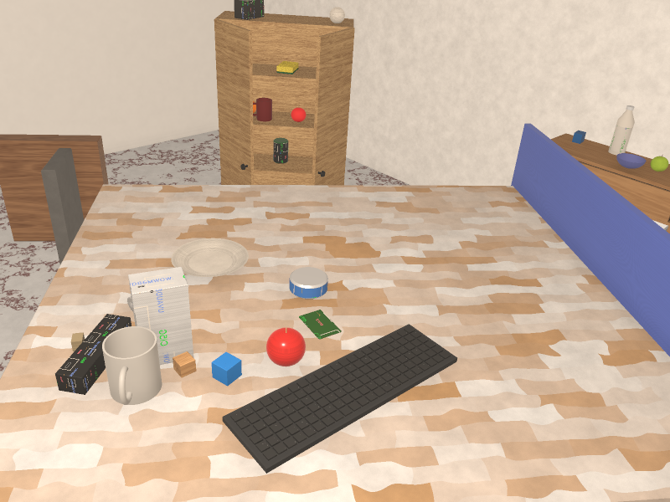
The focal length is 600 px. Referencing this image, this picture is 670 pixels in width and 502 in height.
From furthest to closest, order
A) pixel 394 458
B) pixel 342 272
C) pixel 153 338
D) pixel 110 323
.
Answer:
1. pixel 342 272
2. pixel 110 323
3. pixel 153 338
4. pixel 394 458

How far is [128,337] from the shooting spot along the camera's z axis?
1.027 metres

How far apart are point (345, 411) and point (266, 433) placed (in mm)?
137

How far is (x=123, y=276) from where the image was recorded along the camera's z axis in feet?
4.370

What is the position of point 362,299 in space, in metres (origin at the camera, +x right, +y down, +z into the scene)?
(0.060, 0.107, 1.305)

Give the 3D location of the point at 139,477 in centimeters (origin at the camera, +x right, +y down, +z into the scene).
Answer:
(-28.8, 33.3, 87.5)

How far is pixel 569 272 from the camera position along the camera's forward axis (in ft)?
4.780

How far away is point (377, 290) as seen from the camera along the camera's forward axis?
52.73 inches

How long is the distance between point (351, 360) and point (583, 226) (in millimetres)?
764

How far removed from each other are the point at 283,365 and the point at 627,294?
2.597 ft

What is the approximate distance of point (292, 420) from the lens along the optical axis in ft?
3.172

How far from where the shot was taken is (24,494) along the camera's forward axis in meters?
0.840

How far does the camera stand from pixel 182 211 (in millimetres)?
1625

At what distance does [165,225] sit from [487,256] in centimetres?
83.3

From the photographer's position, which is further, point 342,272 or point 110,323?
point 342,272

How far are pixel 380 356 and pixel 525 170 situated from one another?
965mm

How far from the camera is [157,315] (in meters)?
1.032

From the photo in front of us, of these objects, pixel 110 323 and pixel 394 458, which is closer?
pixel 394 458

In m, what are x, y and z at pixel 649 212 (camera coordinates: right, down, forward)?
(1.263, -0.156, 2.389)

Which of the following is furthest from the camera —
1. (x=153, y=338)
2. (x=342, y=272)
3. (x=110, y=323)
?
(x=342, y=272)

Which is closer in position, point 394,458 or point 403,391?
point 394,458

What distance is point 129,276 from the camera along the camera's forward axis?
1038 mm

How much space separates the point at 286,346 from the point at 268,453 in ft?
0.687
